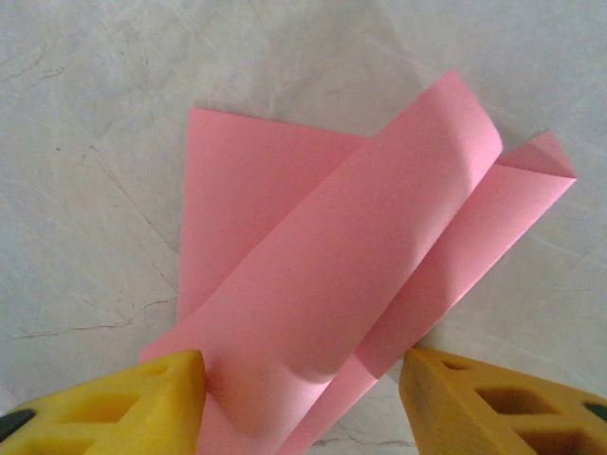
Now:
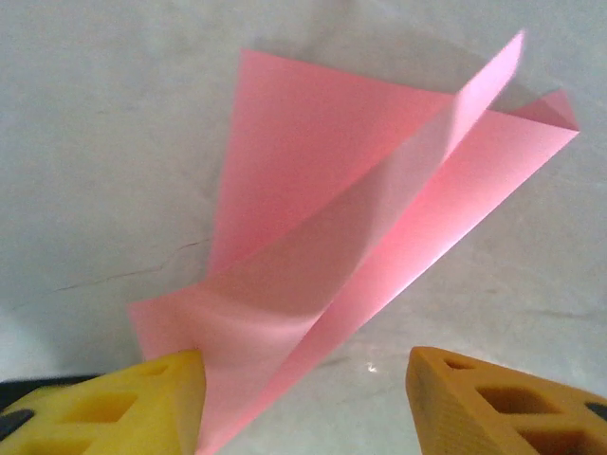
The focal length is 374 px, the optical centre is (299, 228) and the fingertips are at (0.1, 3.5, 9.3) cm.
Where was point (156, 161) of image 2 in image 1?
[118, 207]
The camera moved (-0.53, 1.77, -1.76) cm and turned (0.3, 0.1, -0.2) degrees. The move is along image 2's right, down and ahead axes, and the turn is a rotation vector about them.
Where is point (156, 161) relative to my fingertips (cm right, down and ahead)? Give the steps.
In image 1: (118, 207)
Lens distortion: small
Without the rotation = (118, 207) rotated by (-0.3, -0.1, 0.2) degrees = (117, 208)
Disparity in y = 208 − 161 = 47 px
Pixels from centre = 208 − 228 = -20 px
Depth = (focal length × move down − pixels from centre × move ahead) ÷ disparity = (374 × 1.77 − (-20) × (-1.76)) ÷ 47 = (661.98 − 35.2) ÷ 47 = 626.78 ÷ 47 = 13.3 cm
Right of the camera = (x − centre x) × depth ÷ focal length = (156 − 299) × 13.3 ÷ 374 = -5.1 cm
Down from the camera = (y − centre y) × depth ÷ focal length = (161 − 228) × 13.3 ÷ 374 = -2.4 cm
Offset = (right, down, depth) − fingertips = (-5.1, -2.4, 13.3) − (0.1, 3.5, 9.3) = (-5.2, -5.9, 4.0) cm
Would the fingertips close on that exact spot? no
